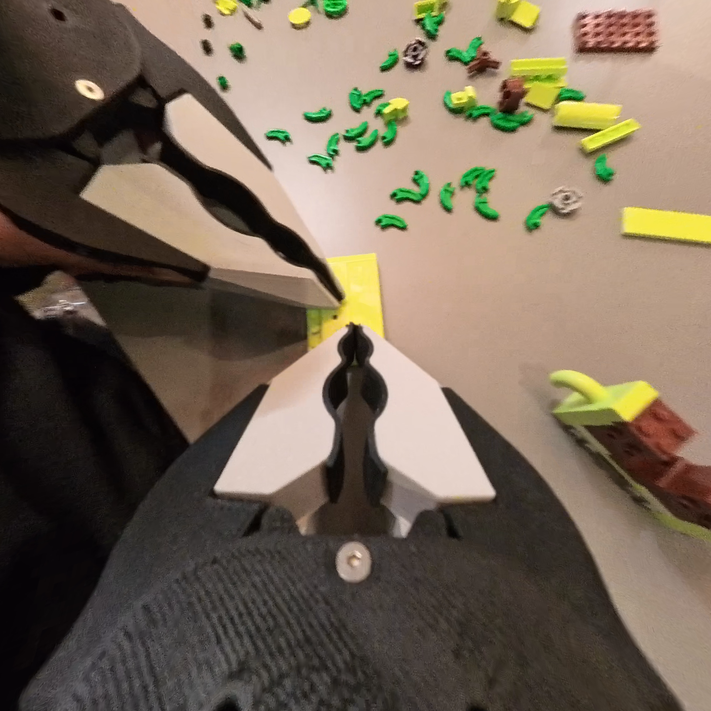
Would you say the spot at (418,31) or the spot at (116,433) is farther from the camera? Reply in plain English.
Of the spot at (418,31) and the spot at (116,433), the more remote from the camera is the spot at (418,31).

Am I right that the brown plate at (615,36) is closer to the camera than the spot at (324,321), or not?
no

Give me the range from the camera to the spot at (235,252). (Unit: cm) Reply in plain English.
The picture puts the spot at (235,252) at a depth of 11.9 cm.

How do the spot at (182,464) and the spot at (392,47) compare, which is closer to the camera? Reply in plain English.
In the depth comparison of the spot at (182,464) and the spot at (392,47), the closer one is the spot at (182,464).

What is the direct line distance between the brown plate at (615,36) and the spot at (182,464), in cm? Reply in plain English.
The distance of the brown plate at (615,36) from the spot at (182,464) is about 33.8 cm.

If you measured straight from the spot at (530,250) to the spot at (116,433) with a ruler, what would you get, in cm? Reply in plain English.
A string stretched from the spot at (530,250) to the spot at (116,433) would measure 24.3 cm.

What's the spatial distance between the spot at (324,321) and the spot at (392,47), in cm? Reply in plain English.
The actual distance between the spot at (324,321) and the spot at (392,47) is close to 21.5 cm.

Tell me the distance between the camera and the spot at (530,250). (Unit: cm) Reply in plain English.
The spot at (530,250) lies at roughly 17.0 cm from the camera.

